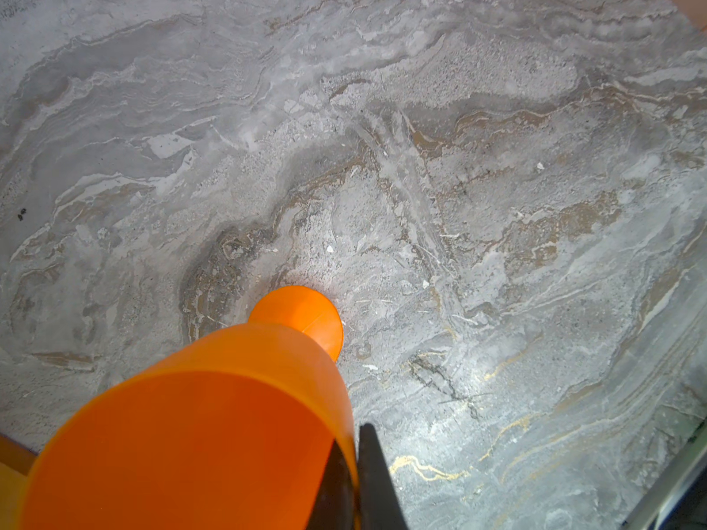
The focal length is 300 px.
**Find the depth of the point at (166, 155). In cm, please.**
The depth is 25.4cm.

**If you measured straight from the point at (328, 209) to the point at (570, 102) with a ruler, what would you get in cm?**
~23.7cm

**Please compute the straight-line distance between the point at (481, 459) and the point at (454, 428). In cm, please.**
Roughly 3.3cm in a straight line.

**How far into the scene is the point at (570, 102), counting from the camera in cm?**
I'd estimate 26.9cm.

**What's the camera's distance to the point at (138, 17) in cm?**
Approximately 26.2cm.

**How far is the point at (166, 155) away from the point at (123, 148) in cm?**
Roughly 3.5cm.

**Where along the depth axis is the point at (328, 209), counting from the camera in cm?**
Close to 25.5cm.

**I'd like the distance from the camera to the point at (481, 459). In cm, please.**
About 24.3cm.

